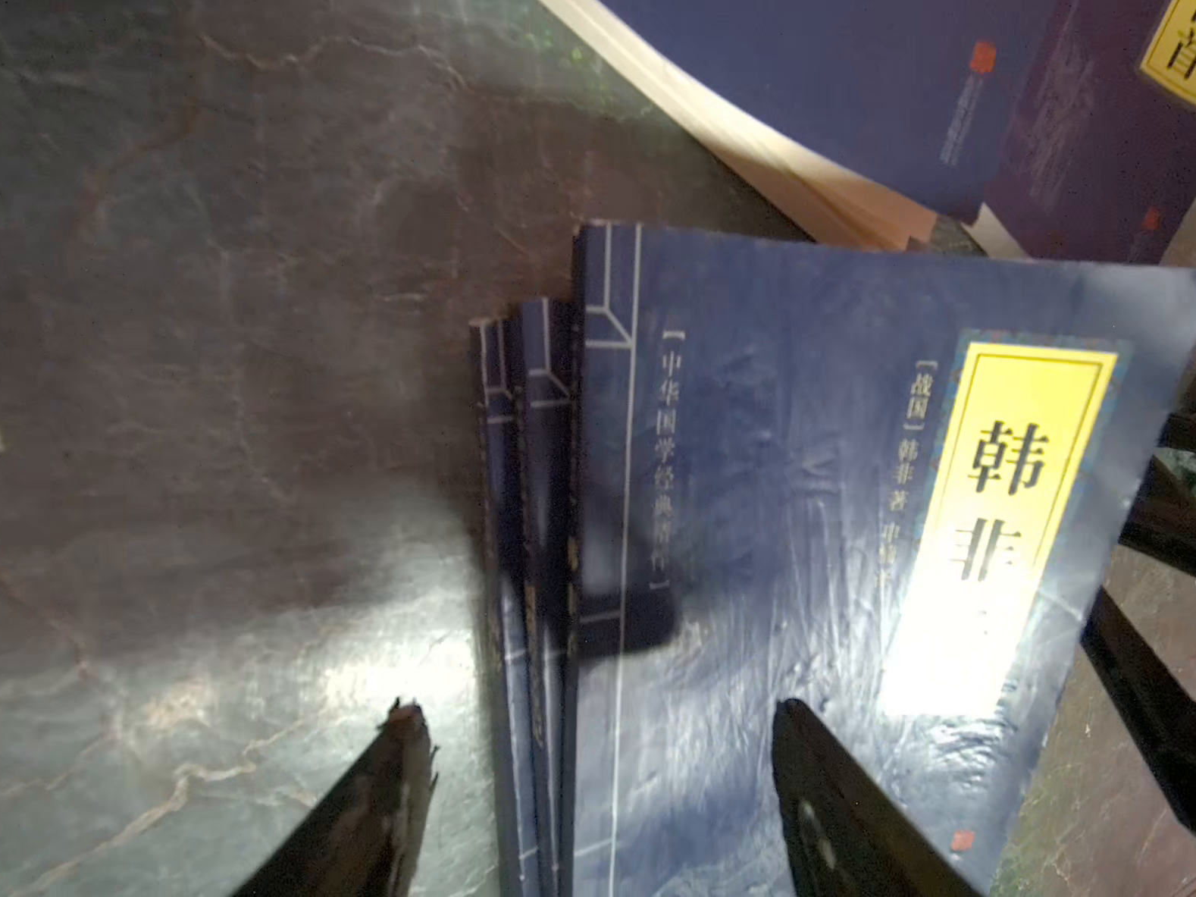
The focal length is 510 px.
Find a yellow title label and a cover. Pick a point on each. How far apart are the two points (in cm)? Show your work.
Yellow title label: pixel (1029, 393), depth ≈ 11.6 cm
Cover: pixel (1150, 67), depth ≈ 19.5 cm
Offset across the image ≈ 16.7 cm
Depth offset = 19.5 - 11.6 = 7.9 cm
Total distance = √(offset across the image² + depth offset²) = √(16.7² + 7.9²) = 18.5 cm
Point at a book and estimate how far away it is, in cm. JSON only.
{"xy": [868, 434], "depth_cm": 11.5}
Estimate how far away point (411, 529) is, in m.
0.118
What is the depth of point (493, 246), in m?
0.116
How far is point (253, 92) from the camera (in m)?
0.094
